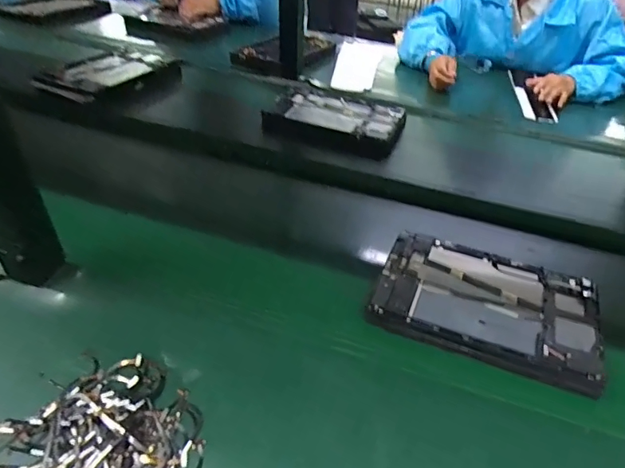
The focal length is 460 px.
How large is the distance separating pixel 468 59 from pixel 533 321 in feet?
2.731

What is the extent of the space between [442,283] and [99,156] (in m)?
0.435

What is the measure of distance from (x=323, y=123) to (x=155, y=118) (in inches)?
16.20

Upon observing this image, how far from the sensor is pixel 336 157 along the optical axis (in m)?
0.948

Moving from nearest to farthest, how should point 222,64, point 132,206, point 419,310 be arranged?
point 419,310
point 132,206
point 222,64

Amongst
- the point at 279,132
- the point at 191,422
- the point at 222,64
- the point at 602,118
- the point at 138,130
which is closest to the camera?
the point at 191,422

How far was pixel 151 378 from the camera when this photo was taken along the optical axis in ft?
1.403

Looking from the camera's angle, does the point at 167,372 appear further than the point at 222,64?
No

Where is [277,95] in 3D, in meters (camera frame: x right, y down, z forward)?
(-0.062, -0.255, 0.848)

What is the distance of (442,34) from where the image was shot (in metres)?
1.055

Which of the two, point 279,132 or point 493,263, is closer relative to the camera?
point 493,263

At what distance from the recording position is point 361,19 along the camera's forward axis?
2.559 m

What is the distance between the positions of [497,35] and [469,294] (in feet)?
2.624

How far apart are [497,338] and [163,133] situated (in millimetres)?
541

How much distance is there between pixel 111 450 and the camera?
0.370 metres

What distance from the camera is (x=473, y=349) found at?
1.463ft

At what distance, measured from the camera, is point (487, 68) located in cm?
106.8

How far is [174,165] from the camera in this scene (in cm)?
76.3

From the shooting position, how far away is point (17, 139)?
42.7 centimetres

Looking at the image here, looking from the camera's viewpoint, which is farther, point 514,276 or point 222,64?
point 222,64

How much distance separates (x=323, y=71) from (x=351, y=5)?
1552 mm

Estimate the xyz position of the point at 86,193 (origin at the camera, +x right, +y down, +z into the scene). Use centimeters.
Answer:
(-27.4, -4.9, 58.6)

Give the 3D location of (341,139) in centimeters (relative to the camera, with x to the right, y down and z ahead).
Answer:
(5.9, -18.5, 88.8)
